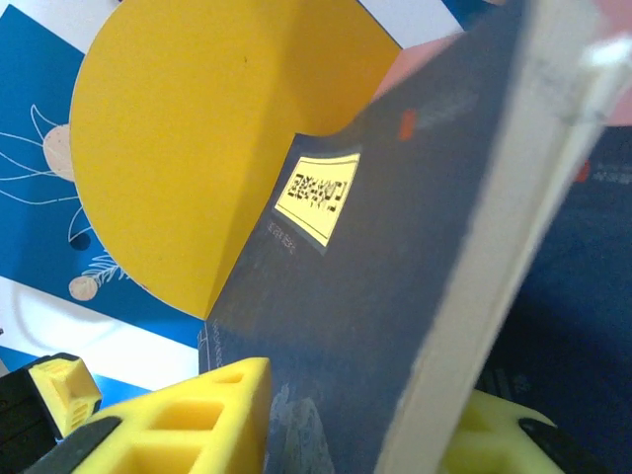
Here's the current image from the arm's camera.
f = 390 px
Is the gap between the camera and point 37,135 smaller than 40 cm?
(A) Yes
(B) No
B

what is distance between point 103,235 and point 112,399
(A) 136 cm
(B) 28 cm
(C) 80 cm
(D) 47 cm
C

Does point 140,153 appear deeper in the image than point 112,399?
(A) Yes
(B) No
B

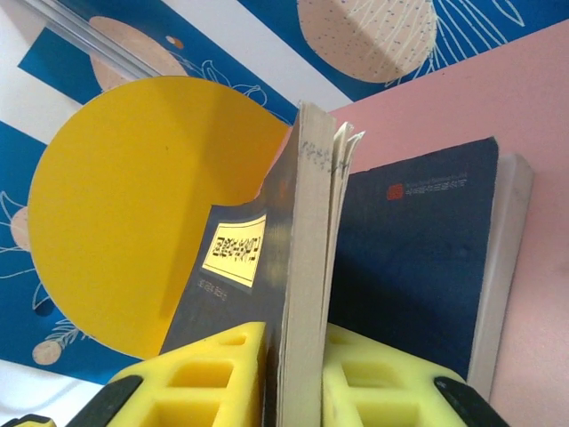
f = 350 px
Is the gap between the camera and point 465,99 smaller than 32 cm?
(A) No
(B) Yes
B

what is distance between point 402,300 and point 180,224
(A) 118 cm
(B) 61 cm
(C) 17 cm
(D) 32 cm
C

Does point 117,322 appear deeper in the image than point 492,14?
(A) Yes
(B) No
B

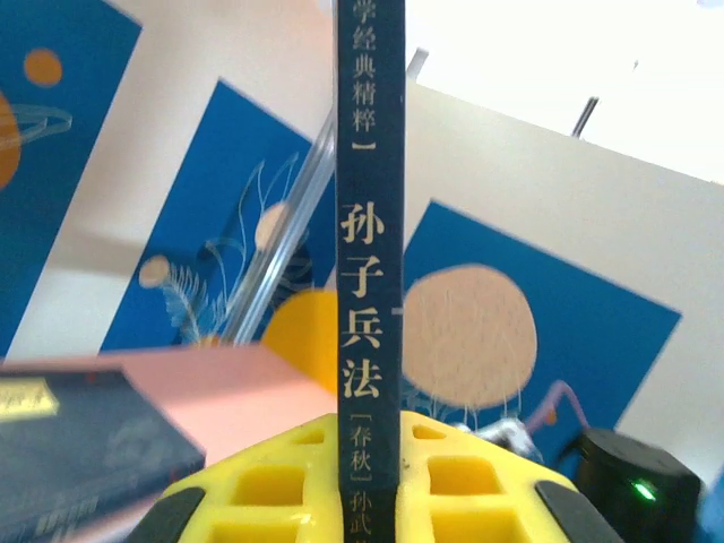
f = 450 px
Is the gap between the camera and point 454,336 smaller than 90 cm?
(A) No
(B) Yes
B

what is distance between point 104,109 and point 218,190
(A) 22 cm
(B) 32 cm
A

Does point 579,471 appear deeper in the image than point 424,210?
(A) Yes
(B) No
B

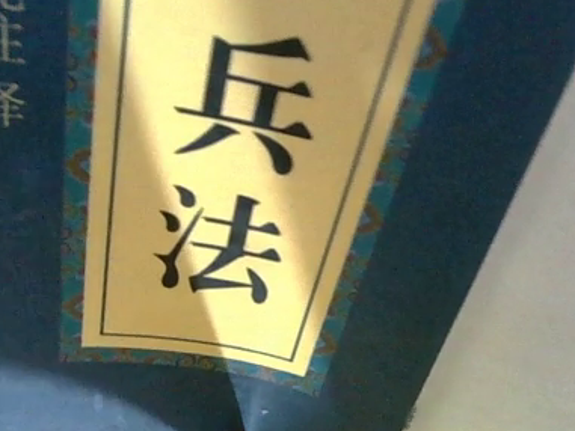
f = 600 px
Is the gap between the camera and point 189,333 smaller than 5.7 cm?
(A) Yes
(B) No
B

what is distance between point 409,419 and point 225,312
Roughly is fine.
3 cm

